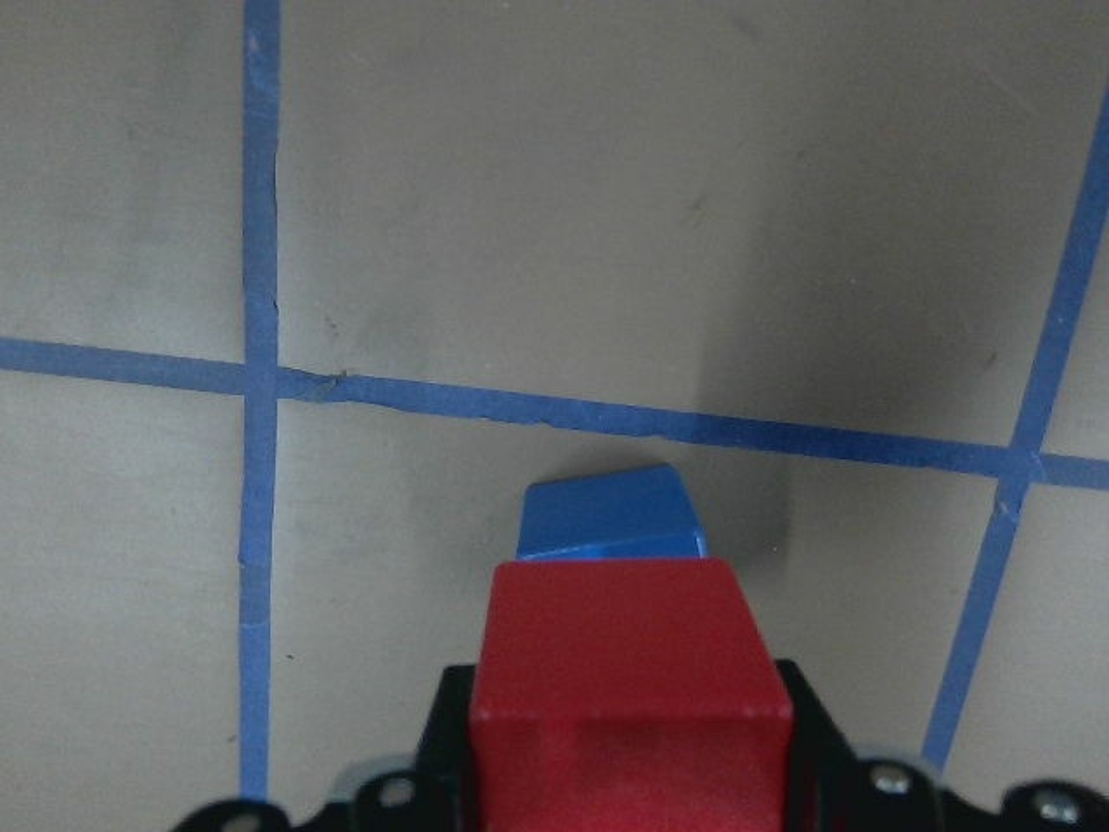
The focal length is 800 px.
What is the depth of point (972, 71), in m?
0.22
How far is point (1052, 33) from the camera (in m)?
0.21
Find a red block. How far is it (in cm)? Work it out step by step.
Location: (633, 711)
Opposite edges: (473, 695), (787, 695)
Size in pixels = 787 - 473 = 314 px
True size ≈ 4.9 cm
Depth = focal length * true size / size in pixels = 800 * 4.9 / 314 = 12.5 cm
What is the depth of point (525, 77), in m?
0.22
